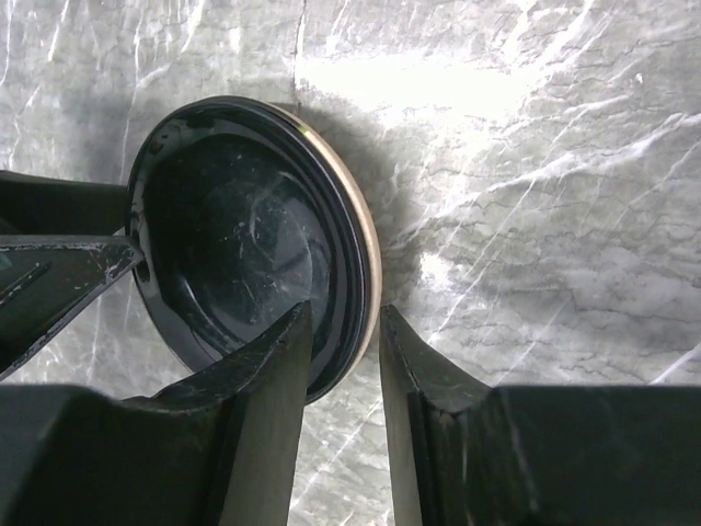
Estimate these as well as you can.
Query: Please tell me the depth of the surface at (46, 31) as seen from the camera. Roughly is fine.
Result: That's 27 centimeters.
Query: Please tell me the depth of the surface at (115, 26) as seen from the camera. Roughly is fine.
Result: That's 24 centimeters.
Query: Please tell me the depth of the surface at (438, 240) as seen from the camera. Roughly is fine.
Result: That's 18 centimeters.
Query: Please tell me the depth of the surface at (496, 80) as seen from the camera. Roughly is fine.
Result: That's 16 centimeters.
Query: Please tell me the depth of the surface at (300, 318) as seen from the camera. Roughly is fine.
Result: That's 13 centimeters.
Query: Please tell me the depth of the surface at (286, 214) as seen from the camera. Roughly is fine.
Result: That's 21 centimeters.
